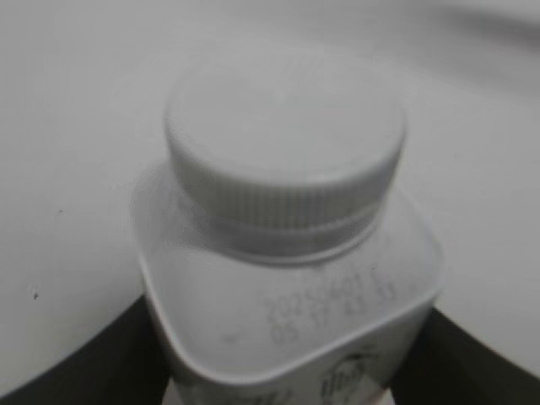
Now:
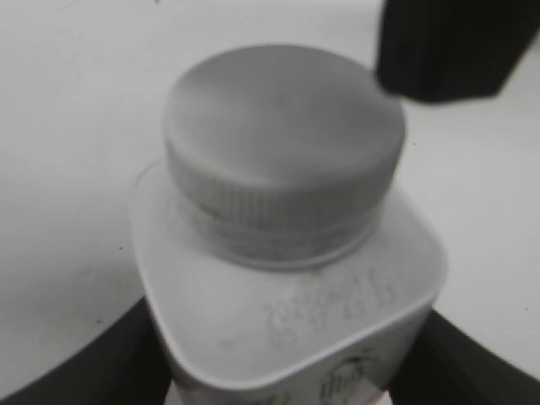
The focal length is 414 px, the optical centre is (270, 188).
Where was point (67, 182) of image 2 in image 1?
[137, 144]
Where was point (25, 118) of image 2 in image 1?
[101, 82]
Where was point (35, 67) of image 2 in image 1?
[111, 36]
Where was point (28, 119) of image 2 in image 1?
[104, 83]
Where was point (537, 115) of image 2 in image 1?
out of view
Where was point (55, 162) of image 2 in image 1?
[127, 125]
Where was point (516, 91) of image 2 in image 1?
out of view
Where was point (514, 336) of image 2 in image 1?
[523, 332]
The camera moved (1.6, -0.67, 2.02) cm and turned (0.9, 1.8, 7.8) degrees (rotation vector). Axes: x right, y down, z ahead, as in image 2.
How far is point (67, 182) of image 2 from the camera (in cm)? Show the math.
Match in image 1: (137, 144)
Lens distortion: small
Without the rotation = (137, 144) rotated by (-0.9, -1.8, -7.8) degrees = (118, 170)
Shift in x = 118 - 67 = 51 px
Pixels from centre = 118 - 270 = -152 px
Depth = (focal length * move right - pixels from centre * move ahead) / shift = (414 * 1.6 - (-152) * 2.02) / 51 = (662.4 - (-307.04)) / 51 = 969.44 / 51 = 19.0 cm
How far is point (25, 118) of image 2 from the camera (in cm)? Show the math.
Match in image 1: (101, 82)
Lens distortion: small
Without the rotation = (101, 82) rotated by (-0.9, -1.8, -7.8) degrees = (74, 112)
Shift in x = 74 - 25 = 49 px
Pixels from centre = 74 - 270 = -196 px
Depth = (focal length * move right - pixels from centre * move ahead) / shift = (414 * 1.6 - (-196) * 2.02) / 49 = (662.4 - (-395.92)) / 49 = 1058.32 / 49 = 21.6 cm
